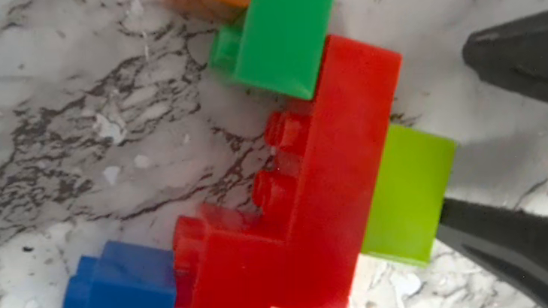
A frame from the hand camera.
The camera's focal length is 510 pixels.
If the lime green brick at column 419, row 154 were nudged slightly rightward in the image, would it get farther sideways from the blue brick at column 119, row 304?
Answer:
Yes
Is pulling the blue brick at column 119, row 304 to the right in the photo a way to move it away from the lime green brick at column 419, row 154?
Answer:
No
